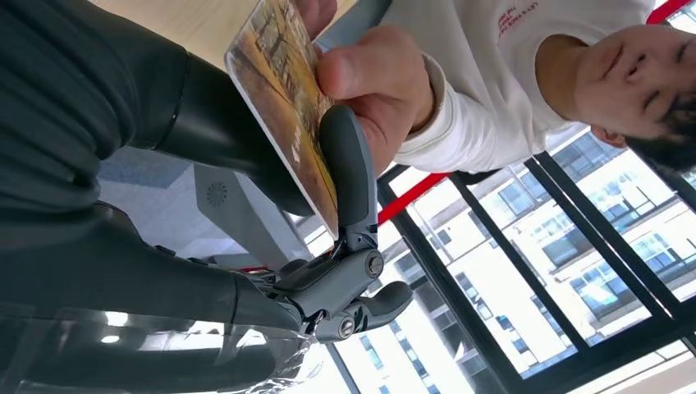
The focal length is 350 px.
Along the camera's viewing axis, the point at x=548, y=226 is 2.9 meters out.
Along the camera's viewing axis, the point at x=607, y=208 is 2.7 meters out.
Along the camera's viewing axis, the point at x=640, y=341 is 2.5 meters out.
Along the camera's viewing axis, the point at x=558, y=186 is 2.8 meters out.
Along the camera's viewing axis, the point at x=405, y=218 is 3.3 meters out.
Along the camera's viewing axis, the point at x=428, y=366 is 3.4 meters out.
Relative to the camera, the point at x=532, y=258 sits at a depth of 2.9 meters.
